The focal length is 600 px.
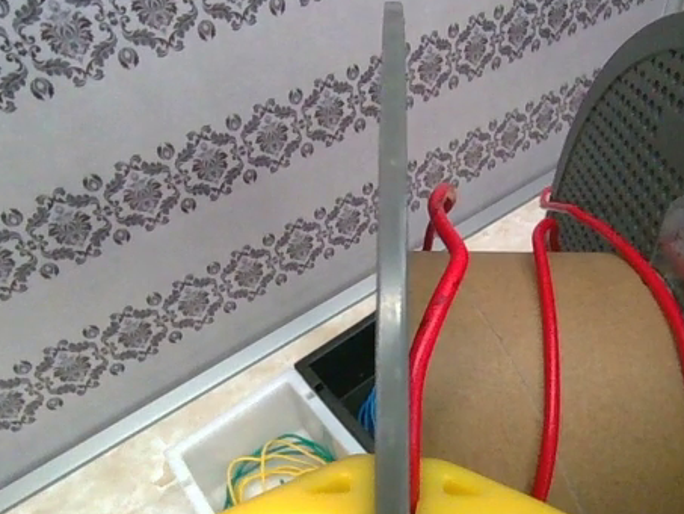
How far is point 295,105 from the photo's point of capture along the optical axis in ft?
1.727

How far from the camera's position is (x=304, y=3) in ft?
1.572

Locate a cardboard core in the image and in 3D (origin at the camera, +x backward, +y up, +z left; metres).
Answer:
(603, 404), at (-0.105, -0.027, -0.048)

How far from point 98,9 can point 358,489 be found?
0.410m

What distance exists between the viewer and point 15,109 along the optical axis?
1.344ft

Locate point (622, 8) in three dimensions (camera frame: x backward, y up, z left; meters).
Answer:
(-0.698, 0.301, -0.341)

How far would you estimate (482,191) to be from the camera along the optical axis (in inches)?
29.30

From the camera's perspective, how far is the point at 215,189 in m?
0.530

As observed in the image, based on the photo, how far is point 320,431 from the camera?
1.620ft

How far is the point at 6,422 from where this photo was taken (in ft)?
1.777

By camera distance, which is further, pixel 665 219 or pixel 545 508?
pixel 665 219

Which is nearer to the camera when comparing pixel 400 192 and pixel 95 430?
pixel 400 192

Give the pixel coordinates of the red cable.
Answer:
(550, 359)

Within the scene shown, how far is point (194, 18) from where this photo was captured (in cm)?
43.9

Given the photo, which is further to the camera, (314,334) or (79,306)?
(314,334)

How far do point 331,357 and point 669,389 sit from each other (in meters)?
0.424

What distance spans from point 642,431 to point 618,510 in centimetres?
1.5

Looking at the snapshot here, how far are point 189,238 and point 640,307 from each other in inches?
18.50

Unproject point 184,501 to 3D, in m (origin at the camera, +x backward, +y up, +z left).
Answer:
(-0.518, -0.211, 0.135)
